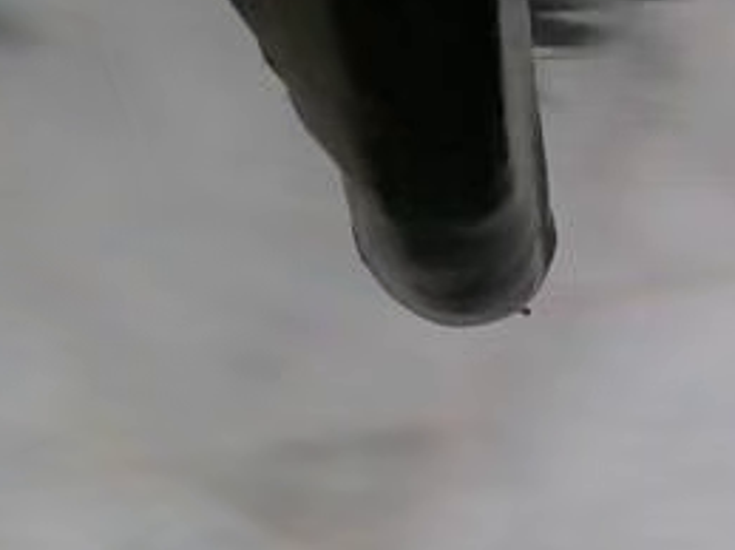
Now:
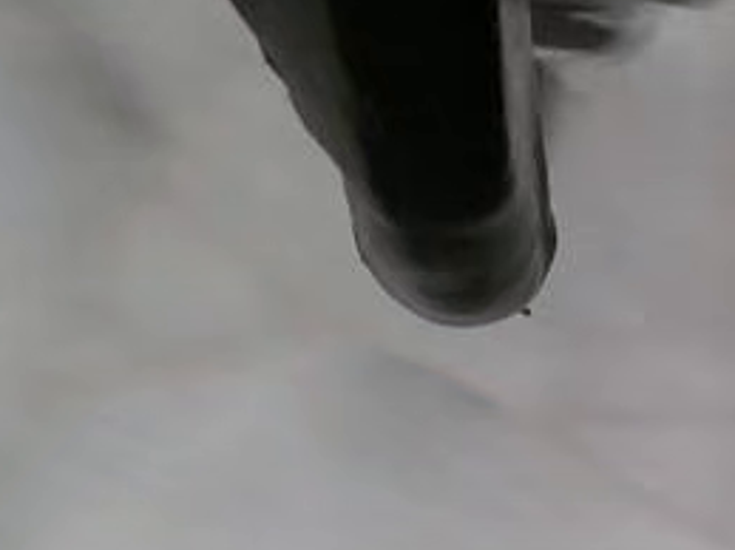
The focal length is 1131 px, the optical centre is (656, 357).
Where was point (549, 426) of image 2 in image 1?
out of view
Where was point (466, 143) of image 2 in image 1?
on the gripper
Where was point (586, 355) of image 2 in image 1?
out of view
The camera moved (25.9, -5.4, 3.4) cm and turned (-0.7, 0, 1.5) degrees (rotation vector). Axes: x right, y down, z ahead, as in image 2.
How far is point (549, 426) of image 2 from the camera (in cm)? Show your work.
In image 1: out of view, so can't triangulate
Depth by eye ≈ 61.7 cm
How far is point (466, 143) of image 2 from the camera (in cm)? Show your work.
In image 1: it moves with the camera, so can't triangulate
Depth by eye ≈ 7.0 cm
